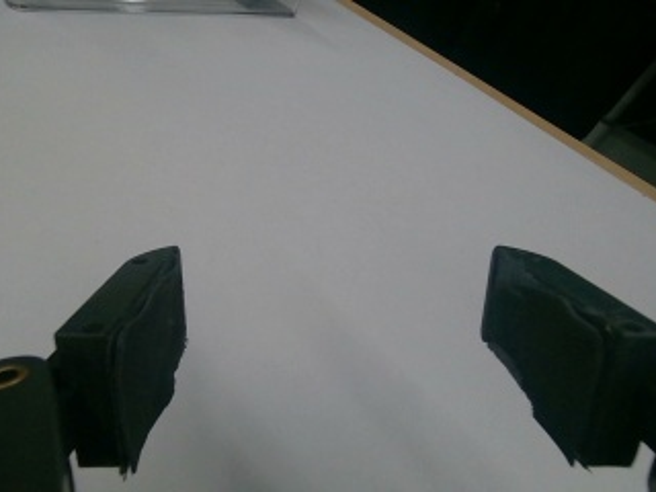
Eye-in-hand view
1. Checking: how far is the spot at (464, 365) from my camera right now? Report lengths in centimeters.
That's 19.0 centimeters.
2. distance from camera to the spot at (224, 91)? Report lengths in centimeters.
29.0 centimeters, roughly.
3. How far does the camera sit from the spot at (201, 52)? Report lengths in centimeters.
I'd say 31.9 centimeters.
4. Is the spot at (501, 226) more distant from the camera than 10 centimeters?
Yes.
